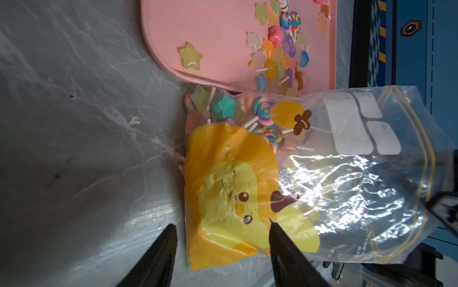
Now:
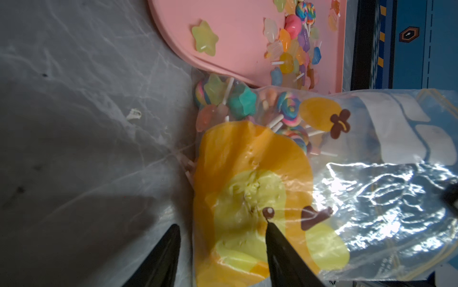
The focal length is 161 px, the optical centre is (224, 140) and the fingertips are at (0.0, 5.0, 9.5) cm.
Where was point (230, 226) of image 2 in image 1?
[212, 207]
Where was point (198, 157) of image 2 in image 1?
[187, 153]
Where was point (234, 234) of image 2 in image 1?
[216, 213]
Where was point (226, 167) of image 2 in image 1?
[208, 159]
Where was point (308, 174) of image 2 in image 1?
[274, 164]
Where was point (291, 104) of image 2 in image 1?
[266, 107]
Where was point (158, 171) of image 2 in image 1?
[156, 165]
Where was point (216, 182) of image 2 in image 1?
[200, 171]
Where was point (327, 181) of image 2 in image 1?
[291, 170]
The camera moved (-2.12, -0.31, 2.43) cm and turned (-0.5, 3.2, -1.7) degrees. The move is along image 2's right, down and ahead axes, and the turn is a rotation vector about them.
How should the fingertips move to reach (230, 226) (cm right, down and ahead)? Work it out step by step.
In image 1: (212, 207)
Lens distortion: small
Without the rotation = (212, 207) rotated by (0.5, -3.2, 1.7) degrees = (201, 205)
Disparity in x = 201 - 230 = -29 px
Pixels from centre = 201 - 224 = -23 px
Depth = (focal length · move right - pixels from centre · move ahead) / disparity = (161 · (-2.12) - (-23) · 2.43) / (-29) = (-341.32 - (-55.89)) / (-29) = -285.43 / (-29) = 9.8 cm
Right of the camera ≈ 0.4 cm
Down from the camera ≈ 4.9 cm
From the fingertips = (right, down, depth) - fingertips = (0.4, 4.9, 9.8) - (0.0, 5.0, 9.5) = (0.4, -0.1, 0.3) cm
Is that point where the fingertips would close? yes
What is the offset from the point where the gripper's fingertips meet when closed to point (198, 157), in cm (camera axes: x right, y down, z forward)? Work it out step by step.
In image 1: (187, 153)
Lens distortion: small
Without the rotation = (187, 153) rotated by (0.5, -3.2, 1.7) degrees = (177, 151)
Disparity in x = 177 - 198 = -21 px
Pixels from centre = 177 - 224 = -47 px
Depth = (focal length · move right - pixels from centre · move ahead) / disparity = (161 · (-2.12) - (-47) · 2.43) / (-21) = (-341.32 - (-114.21)) / (-21) = -227.11 / (-21) = 10.8 cm
Right of the camera = (x - centre x) · depth / focal length = (198 - 224) · 10.8 / 161 = -1.7 cm
Down from the camera = (y - centre y) · depth / focal length = (157 - 140) · 10.8 / 161 = 1.1 cm
From the fingertips = (right, down, depth) - fingertips = (-1.7, 1.1, 10.8) - (0.0, 5.0, 9.5) = (-1.7, -3.9, 1.3) cm
Is that point where the fingertips would close? no
